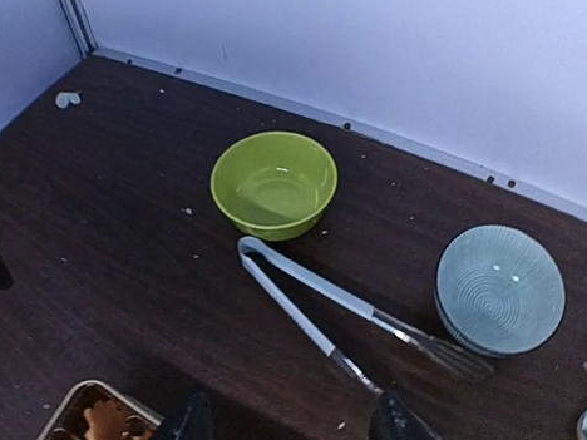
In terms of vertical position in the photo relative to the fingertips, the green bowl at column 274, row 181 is further up.
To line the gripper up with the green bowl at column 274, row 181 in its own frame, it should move 0.011 metres left and 0.076 metres down.
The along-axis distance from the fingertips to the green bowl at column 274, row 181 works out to 0.318 metres.
